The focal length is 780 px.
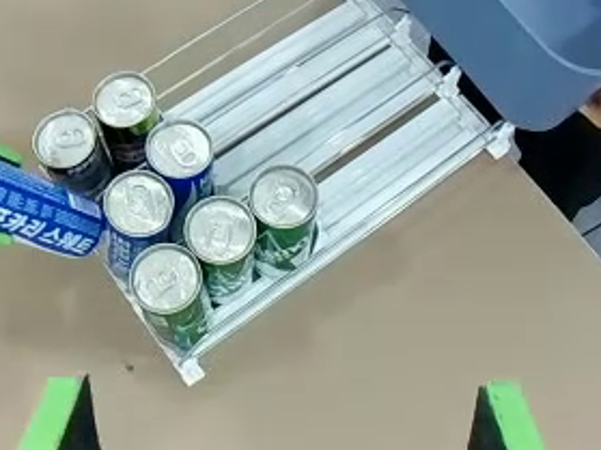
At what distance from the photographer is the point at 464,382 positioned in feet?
2.180

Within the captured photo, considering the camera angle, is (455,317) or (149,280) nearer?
(149,280)

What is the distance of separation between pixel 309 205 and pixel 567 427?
1.045 feet

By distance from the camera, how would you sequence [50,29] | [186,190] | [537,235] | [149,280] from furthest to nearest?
[50,29] > [537,235] > [186,190] > [149,280]

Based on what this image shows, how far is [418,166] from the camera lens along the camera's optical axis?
2.385 feet

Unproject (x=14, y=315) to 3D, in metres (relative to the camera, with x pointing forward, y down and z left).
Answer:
(0.667, 0.084, 0.258)

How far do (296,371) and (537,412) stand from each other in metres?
0.219

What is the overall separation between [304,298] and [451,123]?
0.737 feet

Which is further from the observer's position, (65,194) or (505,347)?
(505,347)

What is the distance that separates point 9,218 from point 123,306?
0.183 meters

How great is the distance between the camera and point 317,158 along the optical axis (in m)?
0.727

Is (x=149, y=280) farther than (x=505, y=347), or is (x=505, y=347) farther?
(x=505, y=347)

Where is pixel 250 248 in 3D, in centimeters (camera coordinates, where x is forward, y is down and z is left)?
(55.7, 1.7, 3.5)

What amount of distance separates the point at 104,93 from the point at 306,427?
326mm

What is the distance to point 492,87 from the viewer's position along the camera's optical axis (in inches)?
20.21

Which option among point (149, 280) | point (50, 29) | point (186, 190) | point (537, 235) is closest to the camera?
point (149, 280)

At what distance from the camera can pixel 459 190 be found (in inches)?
28.64

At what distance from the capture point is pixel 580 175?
3.097 ft

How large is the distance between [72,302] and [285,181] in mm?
242

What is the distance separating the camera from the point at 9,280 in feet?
2.222

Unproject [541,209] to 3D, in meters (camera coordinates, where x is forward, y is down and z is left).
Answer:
(0.725, -0.013, -0.233)

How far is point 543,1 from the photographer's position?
55.1 cm

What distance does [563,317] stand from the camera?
0.689 meters
